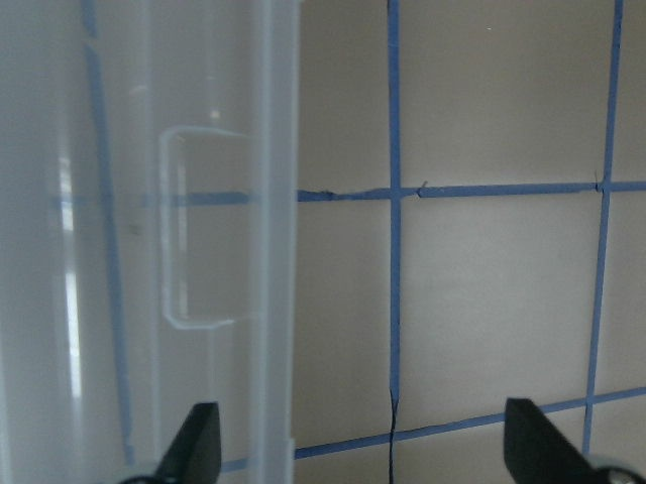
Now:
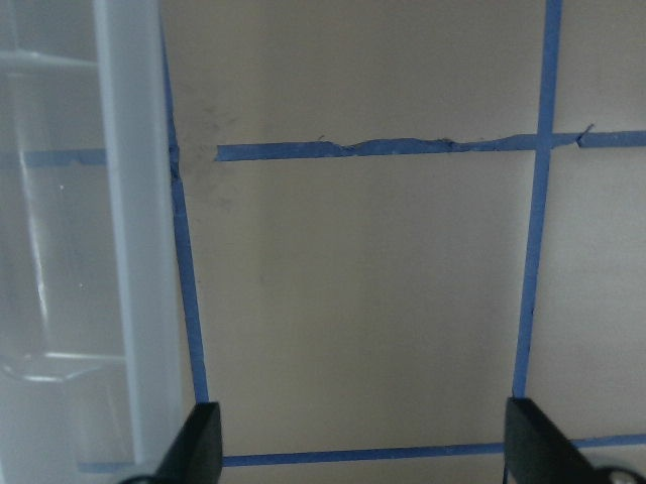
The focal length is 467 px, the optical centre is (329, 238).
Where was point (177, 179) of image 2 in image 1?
[112, 223]
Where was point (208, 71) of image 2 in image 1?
[143, 137]
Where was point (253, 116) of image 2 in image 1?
[179, 172]
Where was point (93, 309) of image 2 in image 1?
[26, 339]
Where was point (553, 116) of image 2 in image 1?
[400, 175]
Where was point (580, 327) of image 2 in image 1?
[434, 331]
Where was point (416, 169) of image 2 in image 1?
[306, 213]
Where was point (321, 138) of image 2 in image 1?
[233, 190]
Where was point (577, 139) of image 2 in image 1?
[417, 192]
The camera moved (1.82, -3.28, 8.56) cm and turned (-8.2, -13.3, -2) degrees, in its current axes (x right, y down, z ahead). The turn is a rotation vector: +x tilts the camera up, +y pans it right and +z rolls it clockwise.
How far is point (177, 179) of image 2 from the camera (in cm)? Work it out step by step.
In image 1: (112, 223)
Lens distortion: small
Without the rotation = (112, 223) rotated by (8.2, 13.3, 2) degrees = (233, 153)
Shift in x = 233 − 177 = 56 px
Pixels from centre = 233 − 329 = -96 px
Depth = (focal length × move right − pixels from centre × move ahead) / shift = (467 × 1.82 − (-96) × 8.56) / 56 = (849.94 − (-821.76)) / 56 = 1671.7 / 56 = 29.9 cm
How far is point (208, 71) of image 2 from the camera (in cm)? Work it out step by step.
In image 1: (143, 137)
Lens distortion: small
Without the rotation = (143, 137) rotated by (8.2, 13.3, 2) degrees = (260, 68)
Shift in x = 260 − 208 = 52 px
Pixels from centre = 260 − 329 = -69 px
Depth = (focal length × move right − pixels from centre × move ahead) / shift = (467 × 1.82 − (-69) × 8.56) / 52 = (849.94 − (-590.64)) / 52 = 1440.58 / 52 = 27.7 cm
